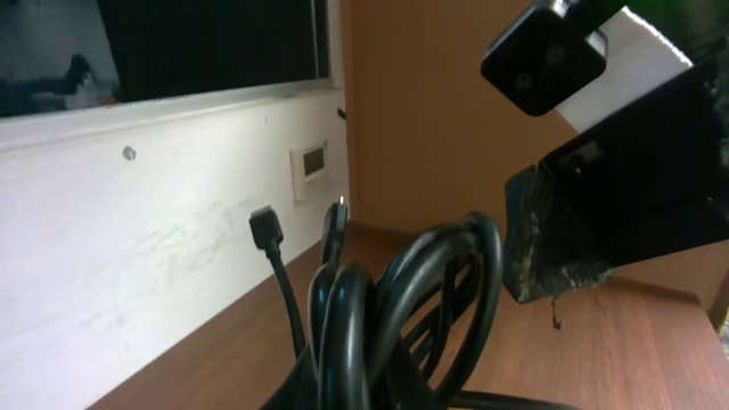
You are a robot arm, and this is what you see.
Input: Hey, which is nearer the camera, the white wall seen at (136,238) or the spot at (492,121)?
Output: white wall seen at (136,238)
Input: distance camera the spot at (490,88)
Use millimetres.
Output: 794
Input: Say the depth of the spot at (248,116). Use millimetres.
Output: 692
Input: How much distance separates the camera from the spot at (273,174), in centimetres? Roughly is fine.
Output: 77
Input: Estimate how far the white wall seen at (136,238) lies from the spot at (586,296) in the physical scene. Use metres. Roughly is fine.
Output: 0.81
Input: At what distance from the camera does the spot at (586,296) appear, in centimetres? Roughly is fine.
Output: 73
